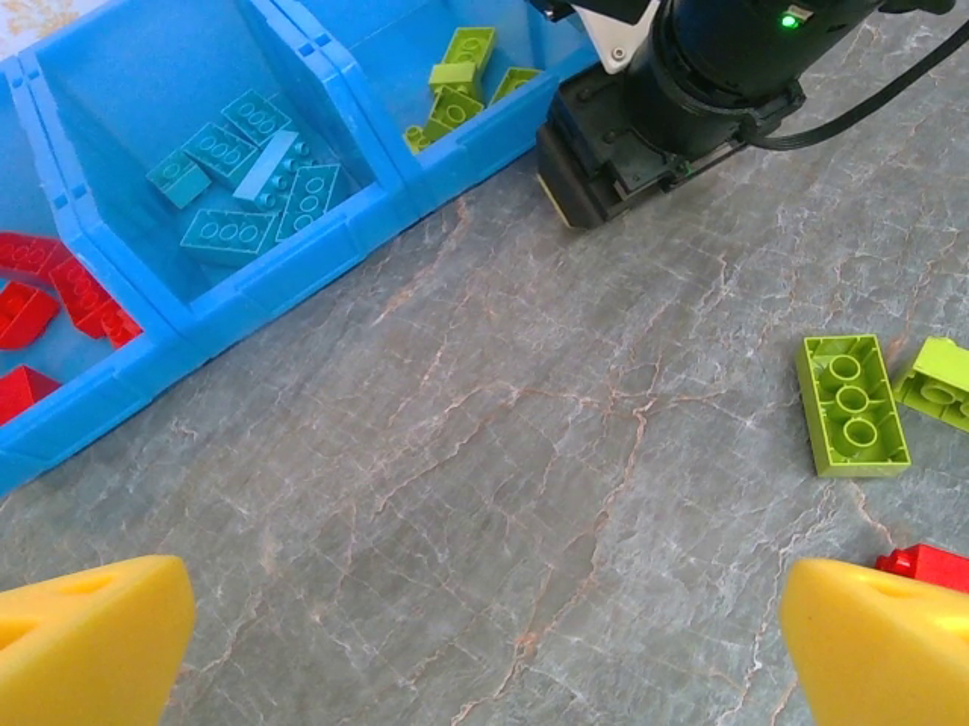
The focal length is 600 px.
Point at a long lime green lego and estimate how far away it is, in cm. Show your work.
Pixel: (842, 377)
Opposite edges: (838, 336), (865, 476)
Size in pixels = √((865 - 838)² + (476 - 336)²) = 143 px
Physical size ≈ 6.6 cm
Depth = focal length · physical size / size in pixels = 600 · 6.6 / 143 = 27.7 cm
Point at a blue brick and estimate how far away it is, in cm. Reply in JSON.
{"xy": [223, 238], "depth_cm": 39.5}
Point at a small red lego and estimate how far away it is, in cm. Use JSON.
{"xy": [924, 563], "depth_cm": 22.6}
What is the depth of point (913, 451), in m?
0.27
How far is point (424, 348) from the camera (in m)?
0.35
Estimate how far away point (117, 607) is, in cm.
7.6
